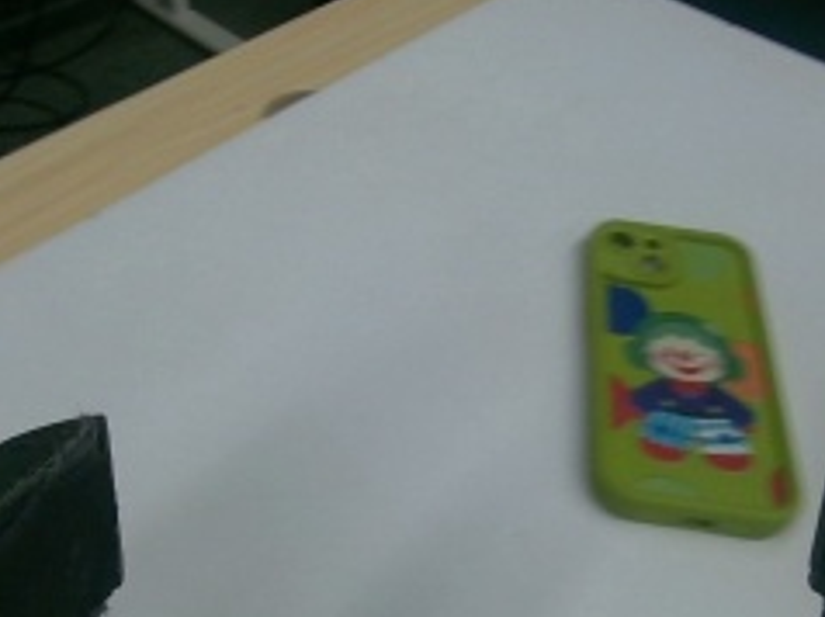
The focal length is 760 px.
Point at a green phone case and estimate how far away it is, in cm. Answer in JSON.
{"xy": [691, 448], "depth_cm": 27.7}
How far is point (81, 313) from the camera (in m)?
0.315
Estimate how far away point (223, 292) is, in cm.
32.6
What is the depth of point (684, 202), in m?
0.376
